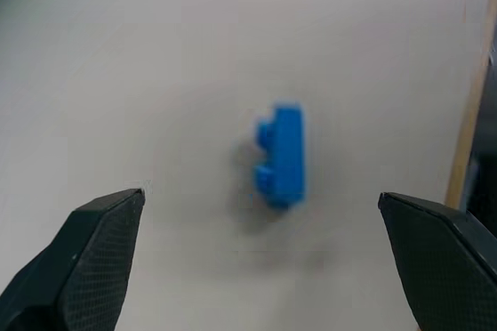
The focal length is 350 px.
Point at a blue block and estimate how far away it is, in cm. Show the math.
Location: (281, 155)
Edges: (279, 104), (279, 208)
Apparent span = 208 - 104 = 104 px
Physical span ≈ 3.7 cm
Distance from the camera = focal length * physical span / apparent span = 350 * 3.7 / 104 = 12.5 cm
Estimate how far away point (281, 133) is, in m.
0.121
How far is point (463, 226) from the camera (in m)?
0.070
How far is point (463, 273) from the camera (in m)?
0.065
